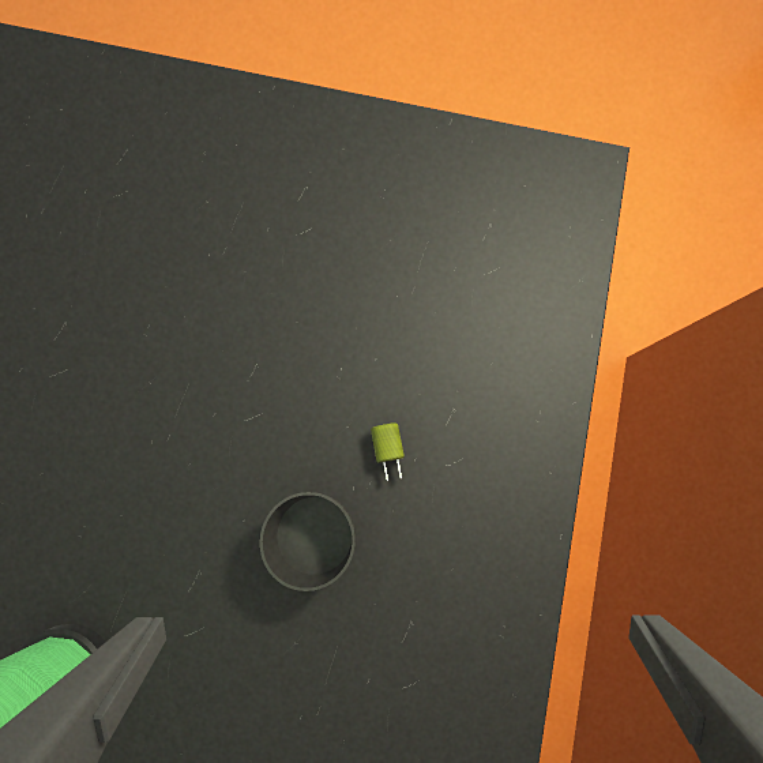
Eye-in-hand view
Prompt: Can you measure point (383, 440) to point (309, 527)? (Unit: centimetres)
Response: 10.5 centimeters.

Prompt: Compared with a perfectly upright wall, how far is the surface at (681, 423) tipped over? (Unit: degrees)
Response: 0°.

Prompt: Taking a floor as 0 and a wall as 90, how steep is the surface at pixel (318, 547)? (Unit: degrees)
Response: 0°.

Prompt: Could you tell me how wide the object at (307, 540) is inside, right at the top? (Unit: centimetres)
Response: 7.4 centimeters.

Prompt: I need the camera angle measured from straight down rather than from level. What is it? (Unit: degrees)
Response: 11°.

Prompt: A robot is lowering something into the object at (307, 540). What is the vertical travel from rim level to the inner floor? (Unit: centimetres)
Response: 5.0 centimeters.

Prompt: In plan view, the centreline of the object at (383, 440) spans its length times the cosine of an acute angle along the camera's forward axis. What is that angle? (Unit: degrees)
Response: 12°.

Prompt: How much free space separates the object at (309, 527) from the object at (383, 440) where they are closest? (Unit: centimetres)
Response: 4.5 centimeters.

